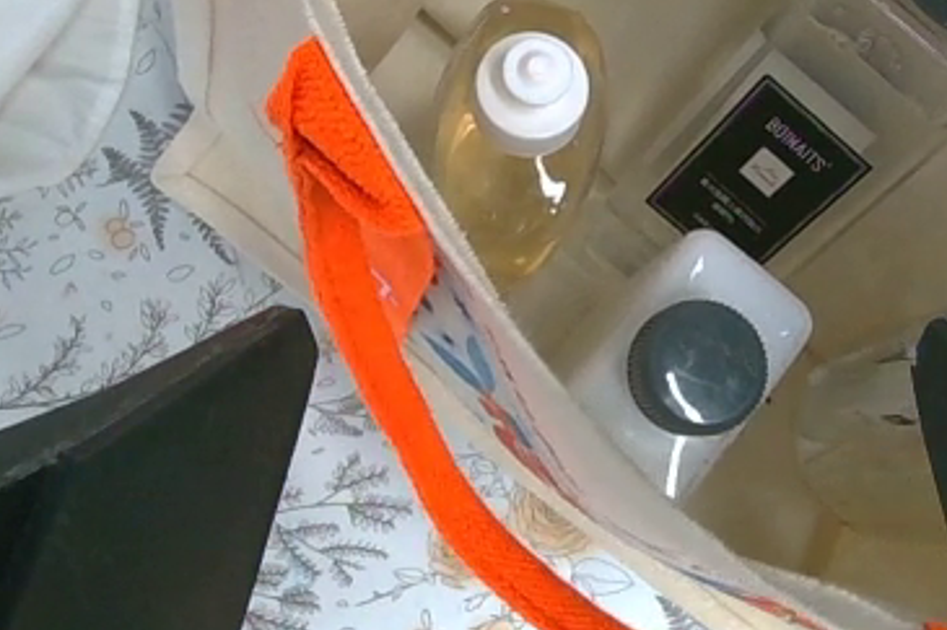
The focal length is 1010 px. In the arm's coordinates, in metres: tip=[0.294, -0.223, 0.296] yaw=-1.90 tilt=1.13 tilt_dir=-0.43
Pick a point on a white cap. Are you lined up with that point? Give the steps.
White cap: at (530, 79)
Where the gripper would land if lowered straight down: (462, 417)
Offset right in the picture ≈ 0.001 m
Offset up in the picture ≈ 0.078 m
Picture right, in the arm's axes = (cos(yaw), sin(yaw)) = (cos(-1.90), sin(-1.90)) = (-0.323, -0.946)
Picture up, in the arm's axes = (-sin(yaw), cos(yaw)) = (0.946, -0.323)
Move = offset right × picture right + offset up × picture up = 0.001 × (-0.323, -0.946) + 0.078 × (0.946, -0.323) = (0.073, -0.026) m
New position = tip + move = (0.294, -0.223) + (0.073, -0.026) = (0.367, -0.249) m
Distance to move = √(0.073² + (-0.026)²) = 0.077 m
Lined up (within 0.02 m)? 0.077 ≥ 0.02, so no
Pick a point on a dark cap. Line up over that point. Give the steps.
Dark cap: at (699, 366)
Where the gripper would land if lowered straight down: (462, 417)
Offset right in the picture ≈ 0.046 m
Offset up in the picture ≈ 0.006 m
Picture right, in the arm's axes = (cos(yaw), sin(yaw)) = (cos(-1.90), sin(-1.90)) = (-0.323, -0.946)
Picture up, in the arm's axes = (-sin(yaw), cos(yaw)) = (0.946, -0.323)
Move = offset right × picture right + offset up × picture up = 0.046 × (-0.323, -0.946) + 0.006 × (0.946, -0.323) = (-0.009, -0.045) m
New position = tip + move = (0.294, -0.223) + (-0.009, -0.045) = (0.285, -0.268) m
Distance to move = √((-0.009)² + (-0.045)²) = 0.046 m
Already lined up (within 0.02 m)? 0.046 ≥ 0.02, so no
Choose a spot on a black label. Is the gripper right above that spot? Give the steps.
Black label: at (771, 164)
Where the gripper would land if lowered straight down: (462, 417)
Offset right in the picture ≈ 0.101 m
Offset up in the picture ≈ 0.088 m
Picture right, in the arm's axes = (cos(yaw), sin(yaw)) = (cos(-1.90), sin(-1.90)) = (-0.323, -0.946)
Picture up, in the arm's axes = (-sin(yaw), cos(yaw)) = (0.946, -0.323)
Move = offset right × picture right + offset up × picture up = 0.101 × (-0.323, -0.946) + 0.088 × (0.946, -0.323) = (0.051, -0.124) m
New position = tip + move = (0.294, -0.223) + (0.051, -0.124) = (0.345, -0.347) m
Distance to move = √(0.051² + (-0.124)²) = 0.134 m
Lined up (within 0.02 m)? 0.134 ≥ 0.02, so no
